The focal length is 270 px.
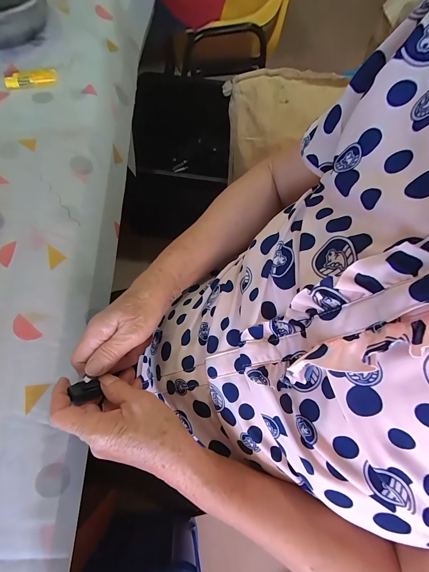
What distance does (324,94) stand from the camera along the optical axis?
0.593 metres

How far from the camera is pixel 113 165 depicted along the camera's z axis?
44.5cm

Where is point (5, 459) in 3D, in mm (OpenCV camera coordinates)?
(-216, 180, 227)

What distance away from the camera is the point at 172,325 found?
0.308 m

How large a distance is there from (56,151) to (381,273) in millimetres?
454

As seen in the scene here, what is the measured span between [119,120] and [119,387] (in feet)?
1.584

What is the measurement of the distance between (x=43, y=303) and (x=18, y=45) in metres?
0.489

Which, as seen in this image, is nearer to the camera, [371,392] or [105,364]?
[371,392]

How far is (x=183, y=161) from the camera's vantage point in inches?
40.09

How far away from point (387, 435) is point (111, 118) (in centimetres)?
58.1

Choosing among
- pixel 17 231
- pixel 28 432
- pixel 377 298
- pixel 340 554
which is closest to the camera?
pixel 377 298

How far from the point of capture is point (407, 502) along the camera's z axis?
0.493 feet

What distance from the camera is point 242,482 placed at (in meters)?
0.206

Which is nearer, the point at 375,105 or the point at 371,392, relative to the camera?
the point at 371,392

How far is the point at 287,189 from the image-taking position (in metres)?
0.340

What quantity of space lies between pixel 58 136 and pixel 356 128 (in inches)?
16.18

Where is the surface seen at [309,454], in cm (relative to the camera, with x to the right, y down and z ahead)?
(6.8, 12.5, 18.5)

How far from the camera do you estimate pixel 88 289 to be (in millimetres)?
340

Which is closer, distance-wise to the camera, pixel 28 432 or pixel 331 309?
pixel 331 309

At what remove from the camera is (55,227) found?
1.159 ft

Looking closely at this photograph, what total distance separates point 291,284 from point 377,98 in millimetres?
129

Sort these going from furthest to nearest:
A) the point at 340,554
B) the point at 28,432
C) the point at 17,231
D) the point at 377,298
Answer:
the point at 17,231 → the point at 28,432 → the point at 340,554 → the point at 377,298

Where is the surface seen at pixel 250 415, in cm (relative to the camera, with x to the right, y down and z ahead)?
(2.9, 11.8, 22.3)
